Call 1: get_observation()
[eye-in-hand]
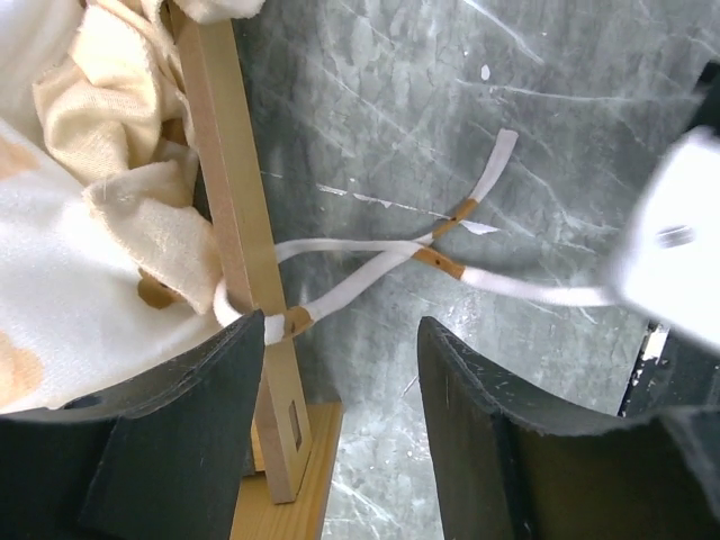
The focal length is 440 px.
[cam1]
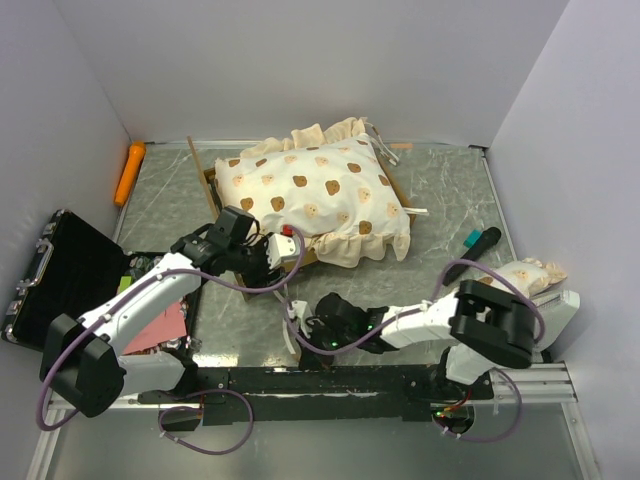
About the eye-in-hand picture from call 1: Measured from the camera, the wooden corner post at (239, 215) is 0.171 metres away.
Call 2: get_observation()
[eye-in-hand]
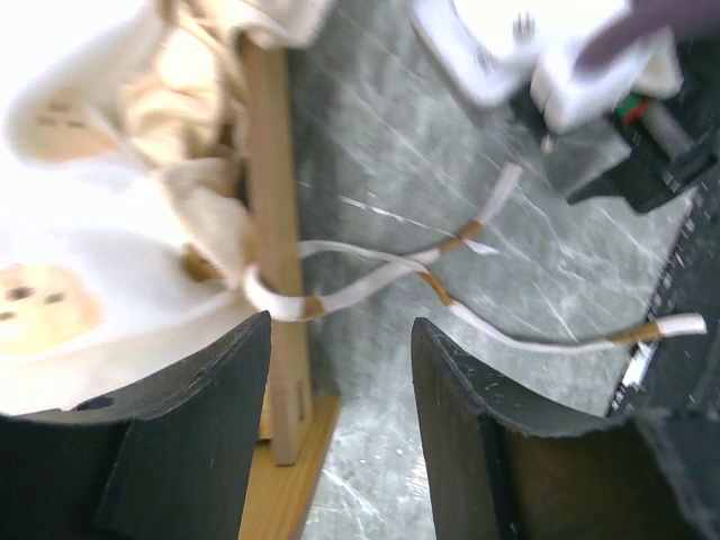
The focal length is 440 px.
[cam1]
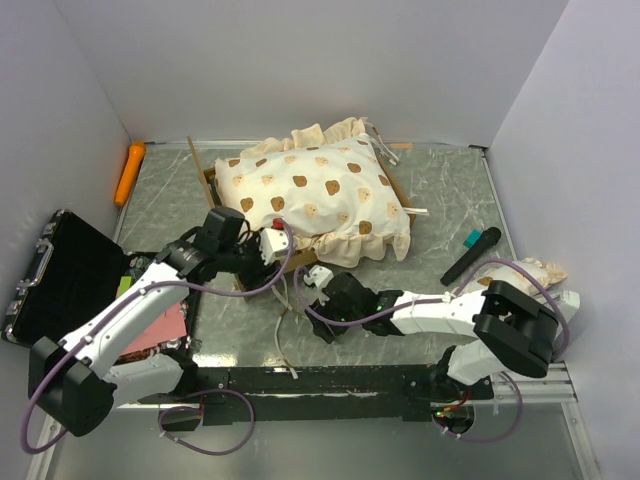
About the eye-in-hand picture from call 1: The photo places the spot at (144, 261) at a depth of 0.158 metres.
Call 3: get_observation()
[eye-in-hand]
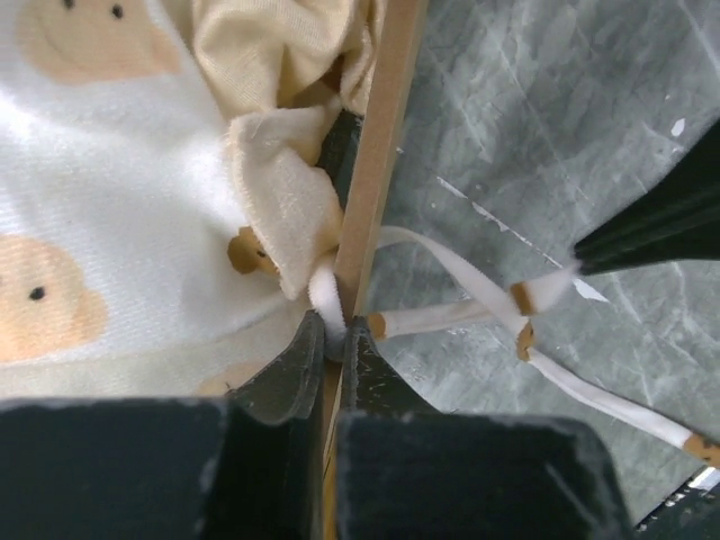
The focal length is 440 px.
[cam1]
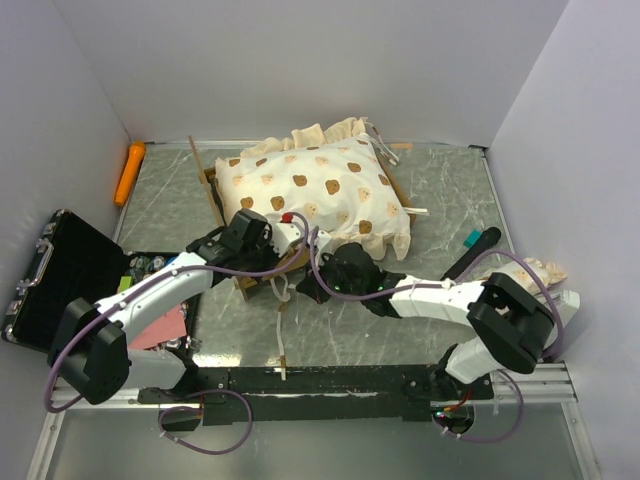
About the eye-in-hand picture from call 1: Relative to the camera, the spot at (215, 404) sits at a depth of 0.100 metres.
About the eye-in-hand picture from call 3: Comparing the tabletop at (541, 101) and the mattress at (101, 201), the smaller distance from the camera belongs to the mattress.
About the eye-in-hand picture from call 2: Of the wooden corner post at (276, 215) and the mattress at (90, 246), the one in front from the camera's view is the mattress.
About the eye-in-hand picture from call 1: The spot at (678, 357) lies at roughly 0.262 metres from the camera.
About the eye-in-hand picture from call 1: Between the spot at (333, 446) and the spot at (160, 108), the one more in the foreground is the spot at (160, 108).
